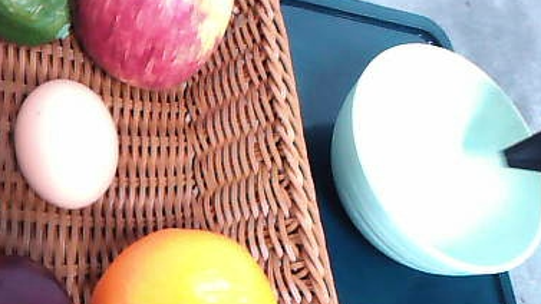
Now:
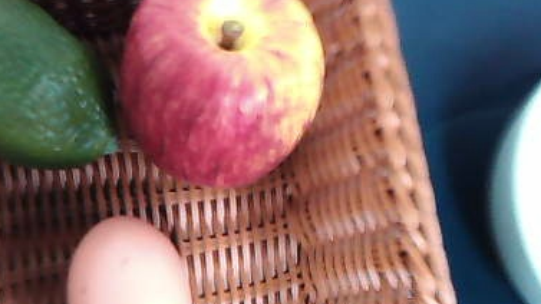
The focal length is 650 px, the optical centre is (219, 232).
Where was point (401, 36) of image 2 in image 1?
hidden
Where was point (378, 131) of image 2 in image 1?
[265, 60]
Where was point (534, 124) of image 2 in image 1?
[364, 83]
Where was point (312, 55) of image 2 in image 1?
out of view
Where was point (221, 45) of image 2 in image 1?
out of view
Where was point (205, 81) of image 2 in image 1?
out of view
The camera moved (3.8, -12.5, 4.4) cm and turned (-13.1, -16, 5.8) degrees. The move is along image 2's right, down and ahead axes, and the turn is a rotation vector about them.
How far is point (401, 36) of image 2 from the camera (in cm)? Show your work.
Same point in image 1: hidden, so can't triangulate
Depth by eye ≈ 30.0 cm
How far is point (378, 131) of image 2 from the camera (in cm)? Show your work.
Same point in image 1: (265, 60)
Lens distortion: small
Corrected for the turn = (265, 60) rotated by (13.1, 16, -5.8) degrees = (442, -145)
Disparity in y = -145 − 131 = -276 px
Pixels from centre = -145 − 232 = -377 px
Depth = (focal length × move down − pixels from centre × move ahead) / disparity = (650 × (-12.5) − (-377) × 4.4) / (-276) = (-8125 − (-1658.8)) / (-276) = -6466.2 / (-276) = 23.4 cm
